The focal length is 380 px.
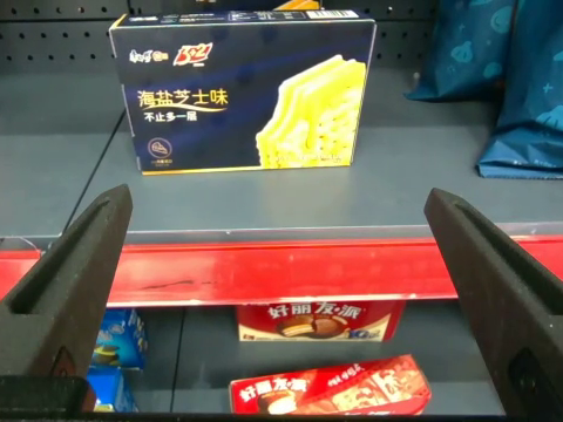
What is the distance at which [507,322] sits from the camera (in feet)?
0.286

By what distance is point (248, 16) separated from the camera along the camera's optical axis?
26.6cm

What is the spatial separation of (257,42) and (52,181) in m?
0.184

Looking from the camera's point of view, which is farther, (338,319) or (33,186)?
(338,319)

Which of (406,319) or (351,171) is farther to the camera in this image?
(406,319)

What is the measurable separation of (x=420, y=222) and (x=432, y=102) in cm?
21.0

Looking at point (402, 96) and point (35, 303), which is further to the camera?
point (402, 96)

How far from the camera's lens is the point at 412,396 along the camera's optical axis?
513 mm

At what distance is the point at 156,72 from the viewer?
258mm

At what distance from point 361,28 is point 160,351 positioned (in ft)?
1.735

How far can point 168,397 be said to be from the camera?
0.544 metres

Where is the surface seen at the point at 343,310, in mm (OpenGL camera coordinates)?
(91, -150, -589)

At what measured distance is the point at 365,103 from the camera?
411mm

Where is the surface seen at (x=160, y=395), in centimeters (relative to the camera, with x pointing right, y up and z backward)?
(-17.7, -26.9, -54.6)

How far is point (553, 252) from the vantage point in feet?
0.863

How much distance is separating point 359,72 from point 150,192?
0.176 meters

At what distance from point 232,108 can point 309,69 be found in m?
0.062

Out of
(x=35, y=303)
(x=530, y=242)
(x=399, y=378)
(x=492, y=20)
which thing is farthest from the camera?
(x=399, y=378)

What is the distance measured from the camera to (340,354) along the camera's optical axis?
60.4 centimetres

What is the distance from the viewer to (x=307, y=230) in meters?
0.250

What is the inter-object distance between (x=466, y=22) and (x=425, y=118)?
0.097m

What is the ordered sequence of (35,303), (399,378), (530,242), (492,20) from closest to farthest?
(35,303) → (530,242) → (492,20) → (399,378)

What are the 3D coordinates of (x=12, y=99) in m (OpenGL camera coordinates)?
(-0.287, 0.120, -0.387)
